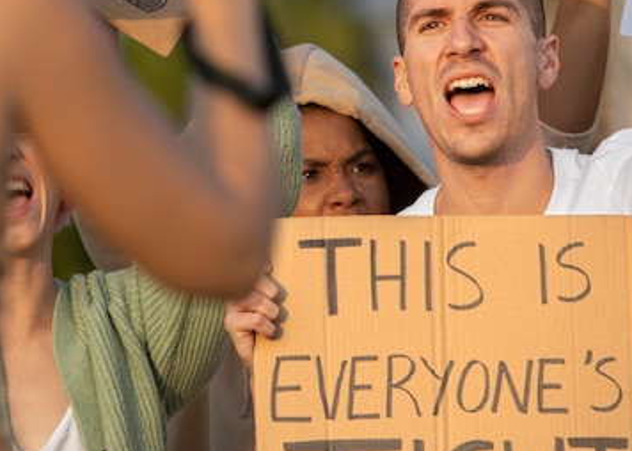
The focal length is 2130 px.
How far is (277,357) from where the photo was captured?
3753 mm

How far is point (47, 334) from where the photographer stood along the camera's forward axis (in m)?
3.87

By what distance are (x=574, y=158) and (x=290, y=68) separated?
3.93 feet

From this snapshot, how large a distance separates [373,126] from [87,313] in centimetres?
131

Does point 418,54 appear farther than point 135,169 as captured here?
Yes

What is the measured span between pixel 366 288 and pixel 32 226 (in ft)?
2.09

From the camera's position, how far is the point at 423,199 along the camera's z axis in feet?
14.1

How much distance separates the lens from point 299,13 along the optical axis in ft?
123

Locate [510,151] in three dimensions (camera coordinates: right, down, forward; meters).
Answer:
(0.37, -0.14, 4.08)

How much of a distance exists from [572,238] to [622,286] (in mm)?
117

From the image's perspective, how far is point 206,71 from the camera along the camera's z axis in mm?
1921

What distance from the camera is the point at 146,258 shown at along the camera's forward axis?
1.89m

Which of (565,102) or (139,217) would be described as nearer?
(139,217)

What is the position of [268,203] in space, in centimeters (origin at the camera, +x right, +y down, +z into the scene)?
(-4, -2, 195)

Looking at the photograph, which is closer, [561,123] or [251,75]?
[251,75]

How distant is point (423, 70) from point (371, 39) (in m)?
35.4

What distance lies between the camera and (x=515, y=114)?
410 cm

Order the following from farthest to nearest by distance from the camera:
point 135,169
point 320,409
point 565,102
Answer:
point 565,102 > point 320,409 > point 135,169

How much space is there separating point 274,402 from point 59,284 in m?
0.52

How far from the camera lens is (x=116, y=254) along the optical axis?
189 inches

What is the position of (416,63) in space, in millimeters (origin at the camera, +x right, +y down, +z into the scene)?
(199, -322, 4225)

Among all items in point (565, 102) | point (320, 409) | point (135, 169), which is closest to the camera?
point (135, 169)

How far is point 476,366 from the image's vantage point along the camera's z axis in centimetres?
369
